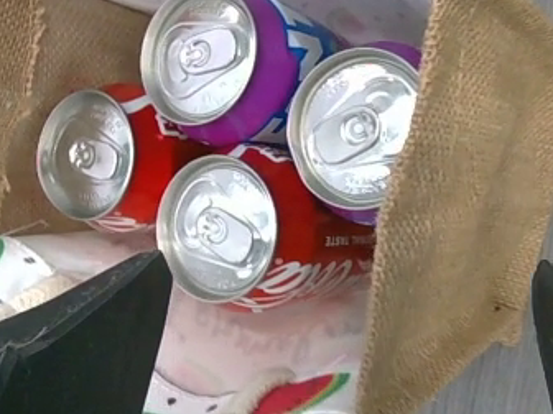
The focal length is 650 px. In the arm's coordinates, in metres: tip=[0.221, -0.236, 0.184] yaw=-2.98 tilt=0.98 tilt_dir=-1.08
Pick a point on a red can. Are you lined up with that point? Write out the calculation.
Red can: pixel (112, 156)
Where the gripper would land if it went straight down: (401, 260)
Gap right in the image ≈ -0.131 m
Gap up in the image ≈ 0.034 m
Image right, in the arm's axes = (cos(yaw), sin(yaw)) = (cos(-2.98), sin(-2.98)) = (-0.987, -0.161)
Image up, in the arm's axes = (-sin(yaw), cos(yaw)) = (0.161, -0.987)
Move = gap right * image right + gap up * image up = -0.131 * (-0.987, -0.161) + 0.034 * (0.161, -0.987) = (0.135, -0.012) m
Target = tip + move = (0.221, -0.236) + (0.135, -0.012) = (0.356, -0.248) m
Distance to move = sqrt(0.135^2 + (-0.012)^2) = 0.136 m
Lined up (within 0.02 m)? 0.136 >= 0.02, so no
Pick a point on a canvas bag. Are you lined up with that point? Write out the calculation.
Canvas bag: pixel (466, 211)
Where the gripper would land if it went straight down: (401, 260)
Gap right in the image ≈ 0.007 m
Gap up in the image ≈ 0.014 m
Image right, in the arm's axes = (cos(yaw), sin(yaw)) = (cos(-2.98), sin(-2.98)) = (-0.987, -0.161)
Image up, in the arm's axes = (-sin(yaw), cos(yaw)) = (0.161, -0.987)
Move = gap right * image right + gap up * image up = 0.007 * (-0.987, -0.161) + 0.014 * (0.161, -0.987) = (-0.005, -0.015) m
Target = tip + move = (0.221, -0.236) + (-0.005, -0.015) = (0.216, -0.251) m
Distance to move = sqrt((-0.005)^2 + (-0.015)^2) = 0.016 m
Lined up (within 0.02 m)? 0.016 < 0.02, so yes
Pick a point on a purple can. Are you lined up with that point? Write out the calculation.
Purple can: pixel (229, 53)
Where the gripper would land if it went straight down: (401, 260)
Gap right in the image ≈ -0.077 m
Gap up in the image ≈ 0.070 m
Image right, in the arm's axes = (cos(yaw), sin(yaw)) = (cos(-2.98), sin(-2.98)) = (-0.987, -0.161)
Image up, in the arm's axes = (-sin(yaw), cos(yaw)) = (0.161, -0.987)
Move = gap right * image right + gap up * image up = -0.077 * (-0.987, -0.161) + 0.070 * (0.161, -0.987) = (0.087, -0.057) m
Target = tip + move = (0.221, -0.236) + (0.087, -0.057) = (0.308, -0.293) m
Distance to move = sqrt(0.087^2 + (-0.057)^2) = 0.104 m
Lined up (within 0.02 m)? 0.104 >= 0.02, so no
